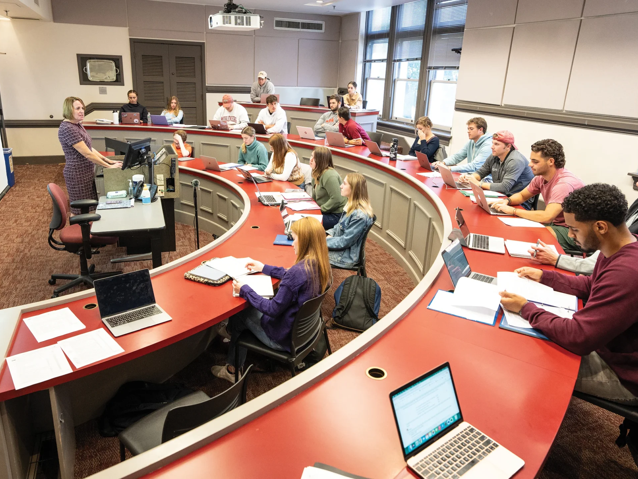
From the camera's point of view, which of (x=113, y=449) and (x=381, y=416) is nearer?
(x=381, y=416)

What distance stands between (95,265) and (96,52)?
20.9 feet

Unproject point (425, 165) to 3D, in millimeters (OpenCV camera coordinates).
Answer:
(1196, -833, 5269)

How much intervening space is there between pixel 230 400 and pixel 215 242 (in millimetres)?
1633

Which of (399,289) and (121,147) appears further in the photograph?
(121,147)

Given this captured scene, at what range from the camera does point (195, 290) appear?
2467 millimetres

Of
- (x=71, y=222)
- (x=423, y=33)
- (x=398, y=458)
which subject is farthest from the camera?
(x=423, y=33)

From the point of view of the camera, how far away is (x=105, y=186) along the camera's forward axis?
4328 mm

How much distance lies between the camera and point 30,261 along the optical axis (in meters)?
4.57

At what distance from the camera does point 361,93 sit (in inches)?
424

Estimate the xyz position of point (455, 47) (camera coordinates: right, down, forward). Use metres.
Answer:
(2.31, -3.27, 7.93)

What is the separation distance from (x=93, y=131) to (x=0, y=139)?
4.39 ft

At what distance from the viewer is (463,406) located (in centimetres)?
151

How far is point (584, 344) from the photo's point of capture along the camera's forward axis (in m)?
1.82

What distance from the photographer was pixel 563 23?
550cm

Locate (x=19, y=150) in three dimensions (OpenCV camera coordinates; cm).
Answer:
(-598, -177, 895)

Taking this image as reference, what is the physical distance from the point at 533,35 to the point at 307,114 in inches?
185

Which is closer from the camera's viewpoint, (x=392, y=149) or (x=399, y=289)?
(x=399, y=289)

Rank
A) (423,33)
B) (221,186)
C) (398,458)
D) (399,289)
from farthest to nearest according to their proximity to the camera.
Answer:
(423,33) > (221,186) > (399,289) > (398,458)

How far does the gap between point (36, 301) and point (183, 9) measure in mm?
7780

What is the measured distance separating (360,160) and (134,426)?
14.3 feet

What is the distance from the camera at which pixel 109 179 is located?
4.27m

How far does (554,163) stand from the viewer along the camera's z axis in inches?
137
